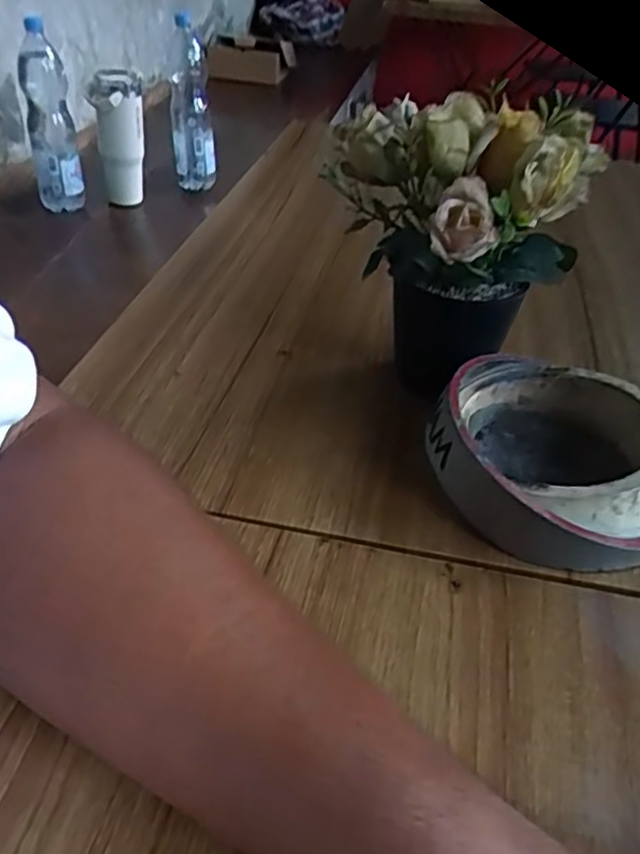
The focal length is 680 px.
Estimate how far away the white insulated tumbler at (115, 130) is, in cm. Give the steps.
Edges: (113, 69), (120, 207)
True size ≈ 28.3 cm
Size in the image = √((120 - 113)² + (207 - 69)²) = 138 px
Distance = focal length · true size / size in the image = 680 · 28.3 / 138 = 139.4 cm
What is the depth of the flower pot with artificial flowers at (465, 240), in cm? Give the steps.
Edges: (395, 98), (493, 353)
True size ≈ 15.6 cm
Size in the image = √((493 - 395)² + (353 - 98)²) = 273 px
Distance = focal length · true size / size in the image = 680 · 15.6 / 273 = 38.9 cm
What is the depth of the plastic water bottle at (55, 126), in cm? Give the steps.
Edges: (31, 14), (66, 212)
True size ≈ 39.4 cm
Size in the image = √((66 - 31)² + (212 - 14)²) = 201 px
Distance = focal length · true size / size in the image = 680 · 39.4 / 201 = 133.3 cm
